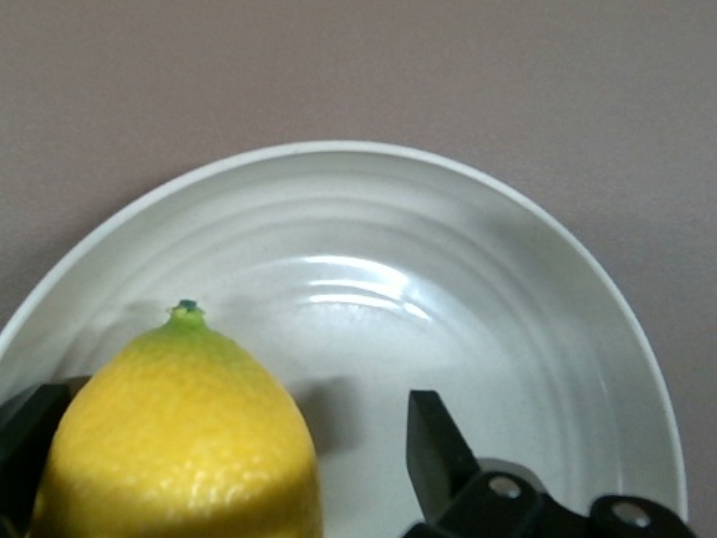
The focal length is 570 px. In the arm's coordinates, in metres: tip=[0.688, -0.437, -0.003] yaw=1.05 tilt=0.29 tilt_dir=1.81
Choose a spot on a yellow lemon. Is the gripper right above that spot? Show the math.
Yellow lemon: pixel (180, 444)
Where the gripper would land: (240, 417)
Offset right in the image: about -0.019 m
Offset up in the image: about 0.010 m, after correcting for the viewing angle (in raw pixels, the point is below the landing spot)
Image right, in the arm's axes = (cos(yaw), sin(yaw)) = (cos(1.05), sin(1.05)) = (0.498, 0.867)
Image up, in the arm's axes = (-sin(yaw), cos(yaw)) = (-0.867, 0.498)
Move = offset right * image right + offset up * image up = -0.019 * (0.498, 0.867) + 0.010 * (-0.867, 0.498) = (-0.018, -0.011) m
Target = tip + move = (0.688, -0.437) + (-0.018, -0.011) = (0.670, -0.448) m
Distance to move = sqrt((-0.018)^2 + (-0.011)^2) = 0.021 m
Lined up (within 0.02 m)? 0.021 >= 0.02, so no
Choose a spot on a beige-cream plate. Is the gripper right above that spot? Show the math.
Beige-cream plate: pixel (465, 283)
Where the gripper would land: (240, 417)
Offset right in the image: about 0.066 m
Offset up in the image: about 0.036 m
Image right, in the arm's axes = (cos(yaw), sin(yaw)) = (cos(1.05), sin(1.05)) = (0.498, 0.867)
Image up, in the arm's axes = (-sin(yaw), cos(yaw)) = (-0.867, 0.498)
Move = offset right * image right + offset up * image up = 0.066 * (0.498, 0.867) + 0.036 * (-0.867, 0.498) = (0.002, 0.075) m
Target = tip + move = (0.688, -0.437) + (0.002, 0.075) = (0.690, -0.362) m
Distance to move = sqrt(0.002^2 + 0.075^2) = 0.075 m
Lined up (within 0.02 m)? 0.075 >= 0.02, so no
